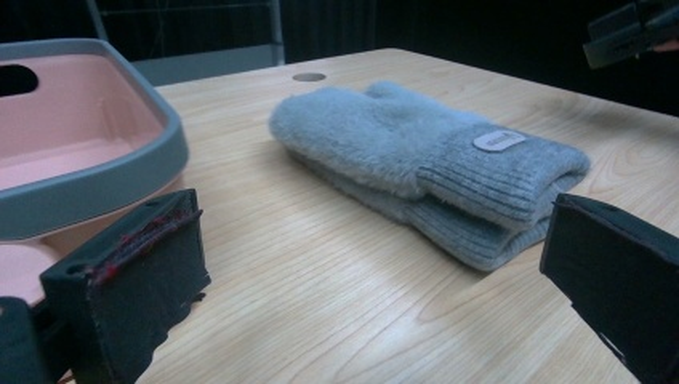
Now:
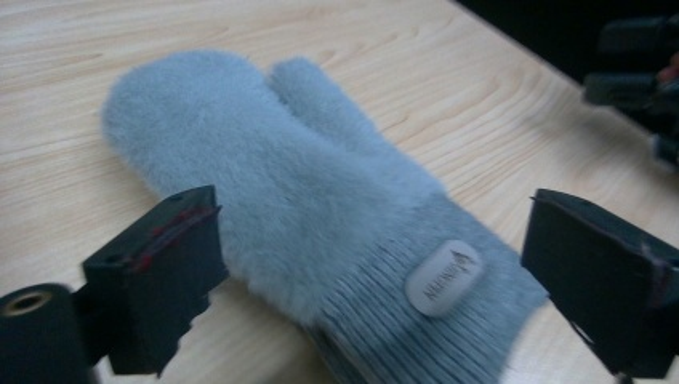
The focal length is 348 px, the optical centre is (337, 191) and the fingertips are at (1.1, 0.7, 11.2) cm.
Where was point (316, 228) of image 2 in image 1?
[411, 132]
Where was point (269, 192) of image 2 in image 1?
[378, 128]
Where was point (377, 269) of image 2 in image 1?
[453, 140]
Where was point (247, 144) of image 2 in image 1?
[361, 108]
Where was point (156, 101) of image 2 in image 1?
[302, 104]
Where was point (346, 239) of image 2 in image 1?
[431, 133]
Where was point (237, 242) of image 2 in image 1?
[362, 152]
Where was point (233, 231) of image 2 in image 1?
[359, 148]
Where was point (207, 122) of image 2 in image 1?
[335, 105]
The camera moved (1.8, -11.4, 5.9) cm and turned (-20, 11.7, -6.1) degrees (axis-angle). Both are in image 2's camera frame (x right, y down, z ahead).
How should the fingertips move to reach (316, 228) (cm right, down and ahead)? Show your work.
Same point in image 1: (411, 132)
Lens distortion: small
Without the rotation = (411, 132) rotated by (20, -11.7, 6.1) degrees = (356, 2)
Parallax in y = 2 - 228 = -226 px
Pixels from centre = 2 - 191 = -189 px
Depth = (focal length × move down - pixels from centre × move ahead) / parallax = (348 × (-11.4) - (-189) × 5.9) / (-226) = (-3967.2 - (-1115.1)) / (-226) = -2852.1 / (-226) = 12.6 cm
Right of the camera = (x - centre x) × depth / focal length = (316 - 337) × 12.6 / 348 = -0.8 cm
Down from the camera = (y - centre y) × depth / focal length = (228 - 191) × 12.6 / 348 = 1.3 cm
Offset = (right, down, depth) - fingertips = (-0.8, 1.3, 12.6) - (1.1, 0.7, 11.2) = (-1.9, 0.6, 1.4) cm
If I closed now, would that point be between the fingertips? maybe
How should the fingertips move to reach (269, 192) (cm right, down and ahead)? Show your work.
Same point in image 1: (378, 128)
Lens distortion: small
Without the rotation = (378, 128) rotated by (20, -11.7, 6.1) degrees = (321, -10)
Parallax in y = -10 - 192 = -202 px
Pixels from centre = -10 - 191 = -201 px
Depth = (focal length × move down - pixels from centre × move ahead) / parallax = (348 × (-11.4) - (-201) × 5.9) / (-202) = (-3967.2 - (-1185.9)) / (-202) = -2781.3 / (-202) = 13.8 cm
Right of the camera = (x - centre x) × depth / focal length = (269 - 337) × 13.8 / 348 = -2.7 cm
Down from the camera = (y - centre y) × depth / focal length = (192 - 191) × 13.8 / 348 = 0.0 cm
Offset = (right, down, depth) - fingertips = (-2.7, 0.0, 13.8) - (1.1, 0.7, 11.2) = (-3.8, -0.7, 2.6) cm
If I closed now, would that point be between the fingertips? no
